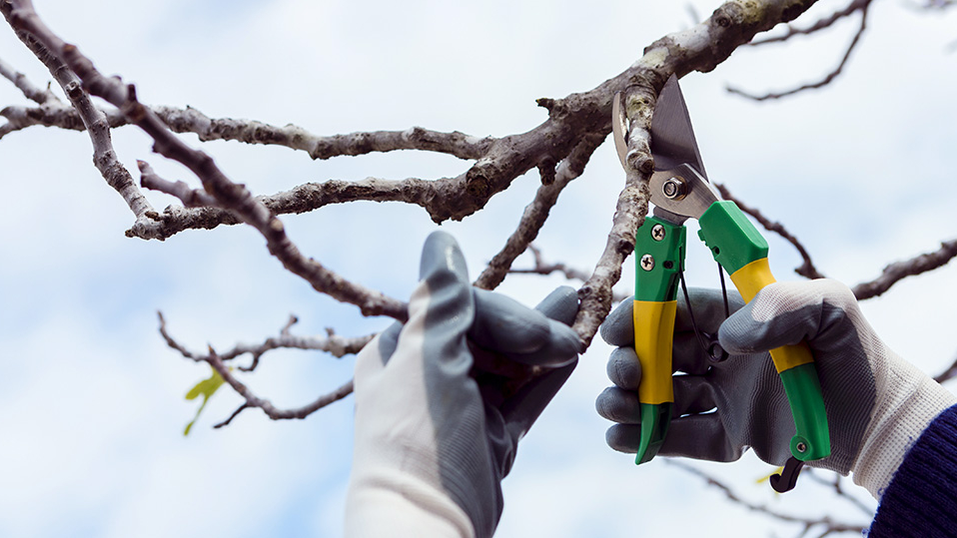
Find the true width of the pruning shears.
Approximately 2.6 in.
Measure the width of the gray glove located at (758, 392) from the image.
Approximately 3.4 in.
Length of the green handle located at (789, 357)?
Approximately 5.0 in.
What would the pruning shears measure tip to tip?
Approximately 7.9 in.
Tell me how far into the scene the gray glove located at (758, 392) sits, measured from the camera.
Approximately 21.5 in.
